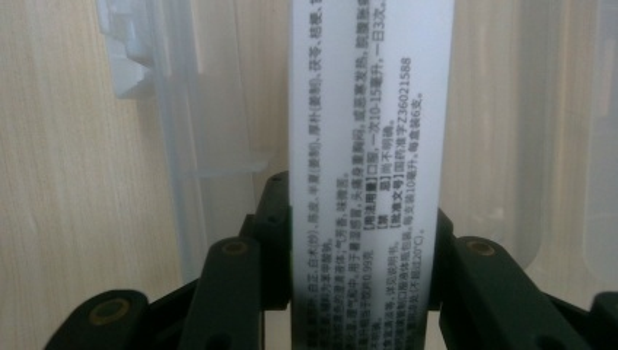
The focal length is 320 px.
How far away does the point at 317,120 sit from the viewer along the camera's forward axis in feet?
0.21

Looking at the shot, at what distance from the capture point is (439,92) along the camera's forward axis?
0.213ft

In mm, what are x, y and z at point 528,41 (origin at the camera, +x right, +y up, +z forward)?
(128, 78, 183)

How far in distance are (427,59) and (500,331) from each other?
0.167ft

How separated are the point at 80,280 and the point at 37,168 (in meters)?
0.07

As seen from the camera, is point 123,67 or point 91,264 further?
point 91,264

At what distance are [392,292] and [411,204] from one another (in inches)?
0.81

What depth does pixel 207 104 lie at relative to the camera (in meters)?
0.18

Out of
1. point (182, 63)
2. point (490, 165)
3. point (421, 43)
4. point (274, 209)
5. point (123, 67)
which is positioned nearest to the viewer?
point (421, 43)

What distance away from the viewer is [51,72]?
169 mm

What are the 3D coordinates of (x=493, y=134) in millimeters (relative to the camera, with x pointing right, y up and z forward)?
(112, 24, 191)

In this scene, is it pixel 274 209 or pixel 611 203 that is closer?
pixel 274 209

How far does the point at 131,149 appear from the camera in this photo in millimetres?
179

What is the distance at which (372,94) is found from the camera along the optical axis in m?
0.06

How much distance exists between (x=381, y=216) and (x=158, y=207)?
0.515 ft

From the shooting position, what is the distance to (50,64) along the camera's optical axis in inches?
6.64

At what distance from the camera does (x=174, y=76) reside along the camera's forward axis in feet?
0.57

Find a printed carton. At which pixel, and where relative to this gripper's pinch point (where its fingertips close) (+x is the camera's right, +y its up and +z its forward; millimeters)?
(368, 166), offset (4, 8, -46)
